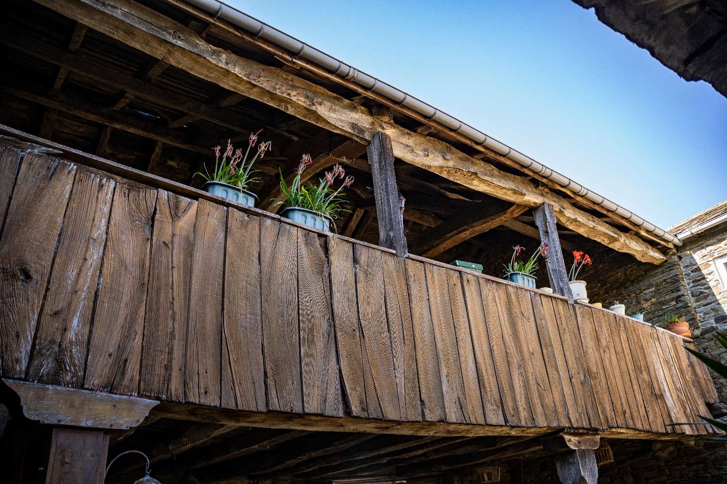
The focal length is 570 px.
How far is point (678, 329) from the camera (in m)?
6.48
